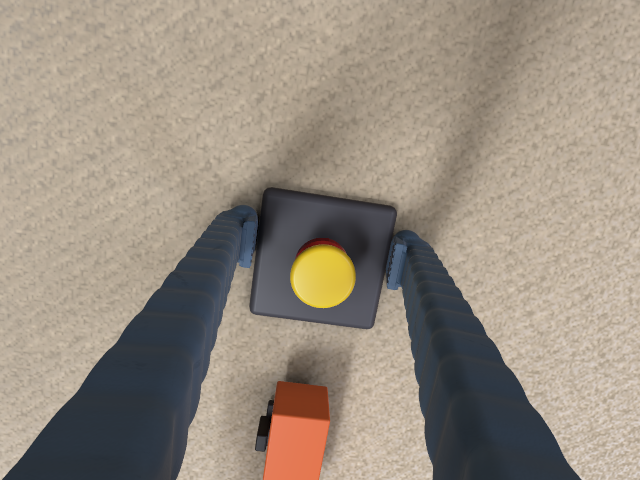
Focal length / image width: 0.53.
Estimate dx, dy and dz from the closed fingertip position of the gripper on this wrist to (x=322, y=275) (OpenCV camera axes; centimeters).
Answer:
(0.0, 2.3, -3.3)

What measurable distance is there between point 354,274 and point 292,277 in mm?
49

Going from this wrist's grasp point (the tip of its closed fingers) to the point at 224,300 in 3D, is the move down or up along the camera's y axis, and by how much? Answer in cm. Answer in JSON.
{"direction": "down", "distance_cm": 2.7}

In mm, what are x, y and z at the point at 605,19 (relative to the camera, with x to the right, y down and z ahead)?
(232, -179, 281)

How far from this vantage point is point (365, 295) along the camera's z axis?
31.8 centimetres

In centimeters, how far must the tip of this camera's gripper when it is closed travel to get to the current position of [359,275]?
4.4

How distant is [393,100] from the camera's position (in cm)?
29.1

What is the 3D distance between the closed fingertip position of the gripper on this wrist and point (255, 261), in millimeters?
62

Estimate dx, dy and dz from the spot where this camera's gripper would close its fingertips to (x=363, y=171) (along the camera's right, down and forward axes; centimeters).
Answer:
(3.6, -6.5, 0.0)

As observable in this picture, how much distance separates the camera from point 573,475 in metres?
0.071

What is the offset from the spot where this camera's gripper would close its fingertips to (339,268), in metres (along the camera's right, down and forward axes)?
(0.013, 0.017, -0.034)

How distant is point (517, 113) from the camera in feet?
0.971

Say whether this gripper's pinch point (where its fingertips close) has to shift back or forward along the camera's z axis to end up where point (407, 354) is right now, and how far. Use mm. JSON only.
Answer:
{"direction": "forward", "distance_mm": 42}

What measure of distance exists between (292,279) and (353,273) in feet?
0.157

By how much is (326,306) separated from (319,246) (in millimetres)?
49

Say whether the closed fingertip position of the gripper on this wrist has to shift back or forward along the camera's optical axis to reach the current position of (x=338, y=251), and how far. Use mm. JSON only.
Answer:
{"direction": "back", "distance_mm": 36}

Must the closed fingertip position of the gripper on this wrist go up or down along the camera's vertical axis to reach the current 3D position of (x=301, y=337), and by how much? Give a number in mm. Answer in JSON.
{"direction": "down", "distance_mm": 90}

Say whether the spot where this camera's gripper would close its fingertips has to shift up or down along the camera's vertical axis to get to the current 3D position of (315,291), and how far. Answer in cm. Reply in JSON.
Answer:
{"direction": "down", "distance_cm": 3.6}

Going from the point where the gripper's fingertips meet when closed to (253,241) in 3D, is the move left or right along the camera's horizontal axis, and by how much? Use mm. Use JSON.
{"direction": "left", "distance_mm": 55}

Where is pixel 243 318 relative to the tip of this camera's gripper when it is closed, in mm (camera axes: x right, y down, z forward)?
(-75, 70, 28)
